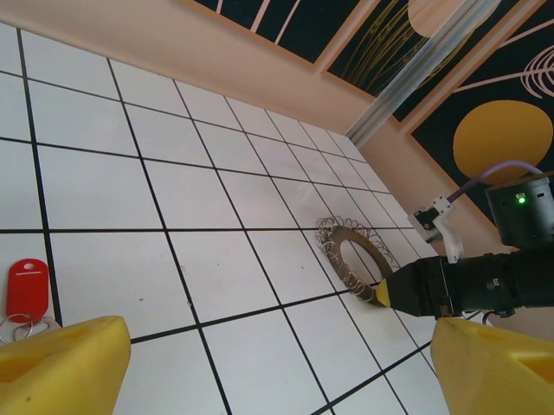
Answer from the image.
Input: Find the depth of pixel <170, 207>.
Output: About 35.6cm
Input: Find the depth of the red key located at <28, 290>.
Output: About 22.6cm
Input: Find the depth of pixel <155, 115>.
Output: About 45.0cm
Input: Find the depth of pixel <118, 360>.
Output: About 8.9cm
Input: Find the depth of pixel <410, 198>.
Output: About 82.9cm
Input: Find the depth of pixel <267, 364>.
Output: About 29.9cm
